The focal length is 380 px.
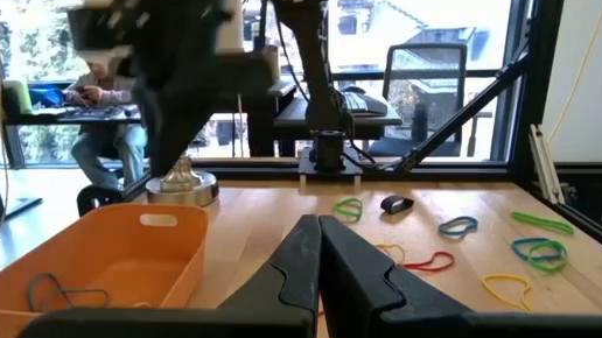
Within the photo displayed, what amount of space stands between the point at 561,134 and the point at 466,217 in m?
0.298

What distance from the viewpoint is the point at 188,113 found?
29.4cm

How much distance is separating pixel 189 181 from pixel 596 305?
1.851ft

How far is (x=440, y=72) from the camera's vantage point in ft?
6.167

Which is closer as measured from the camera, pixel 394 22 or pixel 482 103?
pixel 482 103

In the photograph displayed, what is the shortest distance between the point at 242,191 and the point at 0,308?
0.446 meters

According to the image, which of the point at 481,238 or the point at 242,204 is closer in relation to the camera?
the point at 481,238

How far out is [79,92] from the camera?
2201mm

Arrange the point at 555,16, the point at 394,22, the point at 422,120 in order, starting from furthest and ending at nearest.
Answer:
the point at 394,22 > the point at 422,120 > the point at 555,16

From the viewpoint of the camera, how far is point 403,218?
59.9 centimetres

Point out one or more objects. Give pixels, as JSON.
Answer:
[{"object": "person", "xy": [95, 91]}]

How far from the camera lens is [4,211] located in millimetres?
2802

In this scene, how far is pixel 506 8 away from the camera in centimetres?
257.5

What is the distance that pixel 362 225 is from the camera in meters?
0.571

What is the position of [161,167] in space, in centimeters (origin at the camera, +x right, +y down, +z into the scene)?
(-11.7, -0.1, 30.8)

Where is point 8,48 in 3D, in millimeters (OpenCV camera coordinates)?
(-2348, -971, 2846)

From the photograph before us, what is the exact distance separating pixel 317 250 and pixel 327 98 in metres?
0.594

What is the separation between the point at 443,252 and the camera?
0.496m
